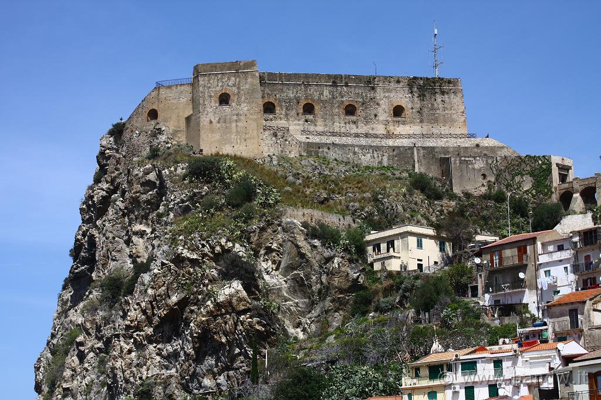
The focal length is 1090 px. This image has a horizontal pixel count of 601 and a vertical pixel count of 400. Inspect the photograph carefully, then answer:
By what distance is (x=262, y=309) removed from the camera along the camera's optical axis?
6166 centimetres

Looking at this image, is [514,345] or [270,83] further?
[270,83]

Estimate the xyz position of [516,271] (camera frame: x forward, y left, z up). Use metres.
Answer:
(58.88, -11.73, -3.90)

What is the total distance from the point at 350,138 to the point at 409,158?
4543 millimetres

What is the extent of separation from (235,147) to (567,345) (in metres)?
34.5

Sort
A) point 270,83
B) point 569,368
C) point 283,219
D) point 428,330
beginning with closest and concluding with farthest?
point 569,368 < point 428,330 < point 283,219 < point 270,83

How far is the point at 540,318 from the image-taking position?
55.5 metres

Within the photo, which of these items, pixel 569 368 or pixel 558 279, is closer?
pixel 569 368

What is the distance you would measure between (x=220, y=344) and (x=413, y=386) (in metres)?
14.1

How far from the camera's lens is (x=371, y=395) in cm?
5388

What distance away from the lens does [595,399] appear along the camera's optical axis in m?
40.8

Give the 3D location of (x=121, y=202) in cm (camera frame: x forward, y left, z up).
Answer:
(7469, 1234, -14)

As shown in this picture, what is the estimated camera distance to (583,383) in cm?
4184

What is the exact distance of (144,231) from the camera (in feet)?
234

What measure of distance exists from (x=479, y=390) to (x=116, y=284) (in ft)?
97.3

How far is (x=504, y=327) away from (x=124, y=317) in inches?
932

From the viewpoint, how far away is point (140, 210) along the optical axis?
72688mm

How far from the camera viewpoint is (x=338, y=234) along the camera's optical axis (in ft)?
217

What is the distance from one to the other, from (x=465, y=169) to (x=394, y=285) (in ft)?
51.8

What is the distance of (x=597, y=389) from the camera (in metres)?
41.0

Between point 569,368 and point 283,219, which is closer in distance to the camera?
point 569,368

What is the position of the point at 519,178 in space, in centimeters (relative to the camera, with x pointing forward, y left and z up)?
(7556, -1526, 153)

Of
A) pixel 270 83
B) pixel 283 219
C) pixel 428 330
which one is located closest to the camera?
pixel 428 330
